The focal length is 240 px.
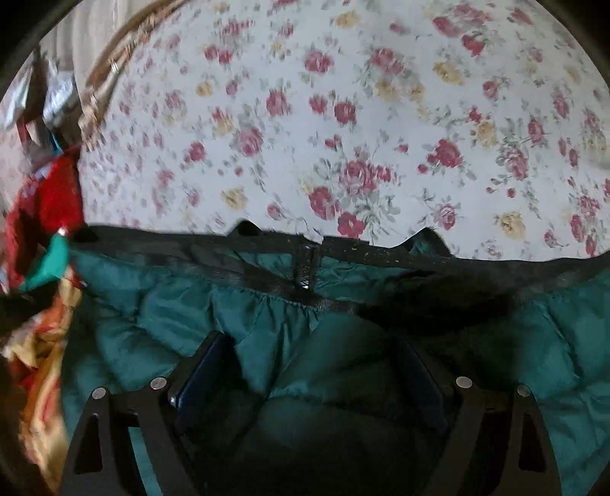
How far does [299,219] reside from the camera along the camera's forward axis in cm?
19.6

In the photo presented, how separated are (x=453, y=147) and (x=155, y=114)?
1.208 feet

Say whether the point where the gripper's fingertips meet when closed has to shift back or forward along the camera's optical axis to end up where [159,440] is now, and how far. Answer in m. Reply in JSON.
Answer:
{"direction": "back", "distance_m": 0.087}

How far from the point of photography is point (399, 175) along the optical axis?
0.532 ft

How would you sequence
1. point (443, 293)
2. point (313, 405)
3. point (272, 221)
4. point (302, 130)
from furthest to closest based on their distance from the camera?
point (272, 221) → point (302, 130) → point (443, 293) → point (313, 405)

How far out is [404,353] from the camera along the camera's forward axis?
9.4 cm

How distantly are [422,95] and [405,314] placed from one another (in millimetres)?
173

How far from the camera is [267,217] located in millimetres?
208

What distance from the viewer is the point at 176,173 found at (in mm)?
239

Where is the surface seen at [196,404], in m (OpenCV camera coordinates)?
(-0.043, 0.052, 0.073)

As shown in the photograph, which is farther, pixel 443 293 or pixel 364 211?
pixel 364 211

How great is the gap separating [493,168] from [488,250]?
0.071m

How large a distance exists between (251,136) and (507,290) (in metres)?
0.246

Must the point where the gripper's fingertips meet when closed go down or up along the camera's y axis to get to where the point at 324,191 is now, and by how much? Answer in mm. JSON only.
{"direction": "up", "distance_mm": 100}

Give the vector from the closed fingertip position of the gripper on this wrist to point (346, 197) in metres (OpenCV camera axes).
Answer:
(0.030, -0.094, 0.049)

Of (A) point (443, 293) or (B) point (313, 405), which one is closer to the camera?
(B) point (313, 405)

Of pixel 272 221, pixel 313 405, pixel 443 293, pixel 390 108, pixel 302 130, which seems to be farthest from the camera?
pixel 272 221

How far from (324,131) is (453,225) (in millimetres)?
129

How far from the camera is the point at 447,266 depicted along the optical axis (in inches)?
5.05

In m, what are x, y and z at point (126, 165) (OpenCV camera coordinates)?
(-0.341, -0.197, 0.312)

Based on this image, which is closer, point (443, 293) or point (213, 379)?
point (213, 379)

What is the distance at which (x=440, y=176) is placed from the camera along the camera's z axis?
15.3 cm

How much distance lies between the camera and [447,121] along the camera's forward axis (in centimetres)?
13.8

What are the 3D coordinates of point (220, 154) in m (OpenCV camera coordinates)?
(-0.090, -0.119, 0.210)

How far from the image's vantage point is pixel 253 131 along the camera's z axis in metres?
0.192

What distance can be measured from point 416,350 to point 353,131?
16.4 centimetres

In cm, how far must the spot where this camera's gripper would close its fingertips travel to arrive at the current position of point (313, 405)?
4.6
